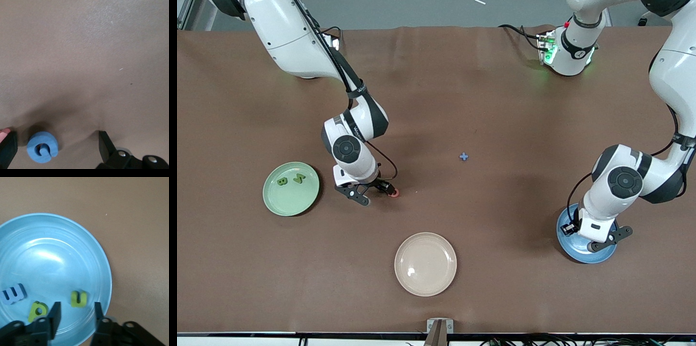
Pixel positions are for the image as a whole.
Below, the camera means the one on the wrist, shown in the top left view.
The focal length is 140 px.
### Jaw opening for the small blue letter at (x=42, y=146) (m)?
roughly 0.03 meters

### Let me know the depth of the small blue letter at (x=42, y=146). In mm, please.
Estimated at 141 millimeters.

